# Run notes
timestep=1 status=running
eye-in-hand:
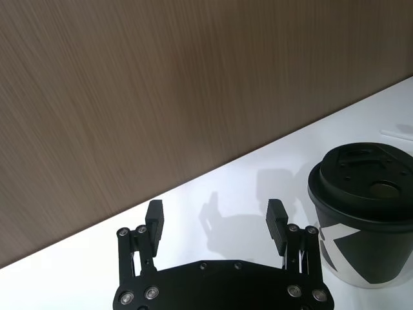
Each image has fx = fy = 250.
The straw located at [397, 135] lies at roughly 391 millimeters from the camera.
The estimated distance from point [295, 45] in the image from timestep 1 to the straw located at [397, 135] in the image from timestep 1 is 214 millimeters.
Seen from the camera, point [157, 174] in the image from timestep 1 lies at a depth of 390 millimeters.
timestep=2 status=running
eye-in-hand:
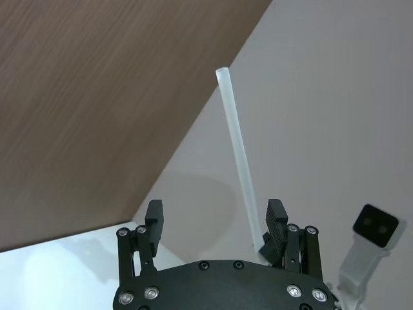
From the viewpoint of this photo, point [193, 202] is 746 millimeters away.
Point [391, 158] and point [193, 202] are 521 millimeters apart.
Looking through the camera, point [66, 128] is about 366 millimeters away.
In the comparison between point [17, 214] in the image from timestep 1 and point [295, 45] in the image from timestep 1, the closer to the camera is point [17, 214] in the image from timestep 1.
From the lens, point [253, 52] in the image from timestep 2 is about 741 millimeters away.
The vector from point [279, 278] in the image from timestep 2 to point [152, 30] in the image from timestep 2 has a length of 405 millimeters.
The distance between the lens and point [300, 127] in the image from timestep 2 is 687 millimeters.
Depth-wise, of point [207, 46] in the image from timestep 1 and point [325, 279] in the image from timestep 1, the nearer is point [325, 279] in the image from timestep 1.
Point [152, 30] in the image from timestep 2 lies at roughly 406 millimeters from the camera.
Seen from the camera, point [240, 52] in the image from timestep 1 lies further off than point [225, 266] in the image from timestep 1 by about 255 millimeters.
